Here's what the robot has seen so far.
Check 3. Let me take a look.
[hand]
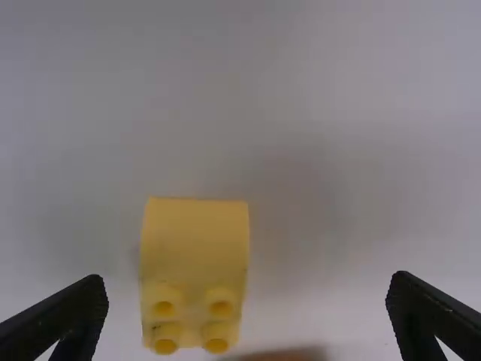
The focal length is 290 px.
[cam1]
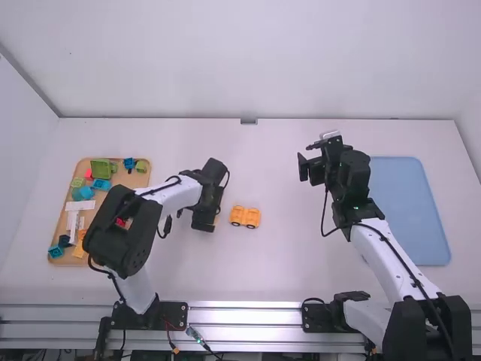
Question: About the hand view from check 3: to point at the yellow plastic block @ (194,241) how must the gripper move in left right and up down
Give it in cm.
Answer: To face the yellow plastic block @ (194,241) head-on, the hand should translate 1.5 cm left and 2.2 cm up.

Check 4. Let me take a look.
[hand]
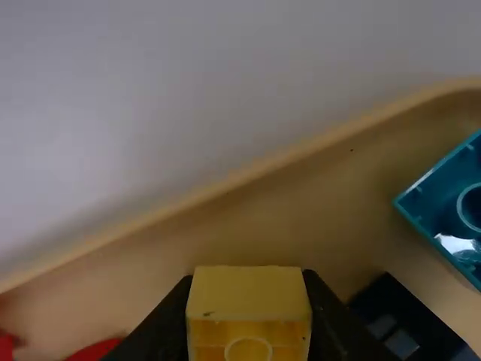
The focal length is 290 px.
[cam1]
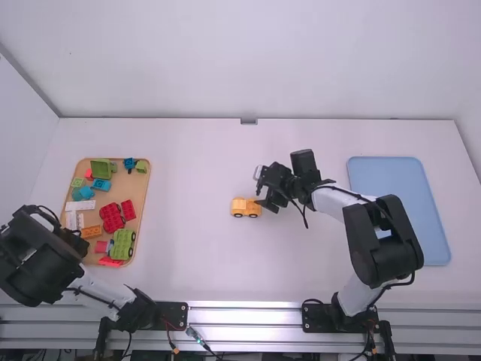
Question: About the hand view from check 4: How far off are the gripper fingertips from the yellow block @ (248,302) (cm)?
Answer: The gap from the gripper tips to the yellow block @ (248,302) is around 1.8 cm.

